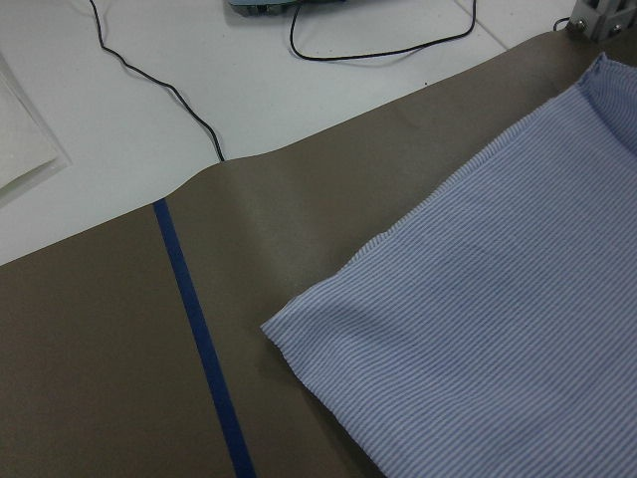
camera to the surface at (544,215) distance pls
30 centimeters
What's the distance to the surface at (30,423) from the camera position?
28 centimeters
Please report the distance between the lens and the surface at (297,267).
31 centimeters
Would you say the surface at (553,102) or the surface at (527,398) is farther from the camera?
The surface at (553,102)
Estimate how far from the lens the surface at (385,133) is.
36 centimeters
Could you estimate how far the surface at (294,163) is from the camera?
35 centimeters
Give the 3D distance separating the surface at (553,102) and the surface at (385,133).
12 centimeters
